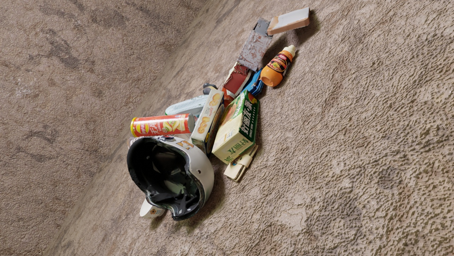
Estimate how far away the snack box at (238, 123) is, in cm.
96.3
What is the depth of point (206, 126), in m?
1.03
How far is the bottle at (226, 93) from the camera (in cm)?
124.3
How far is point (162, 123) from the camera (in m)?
1.10
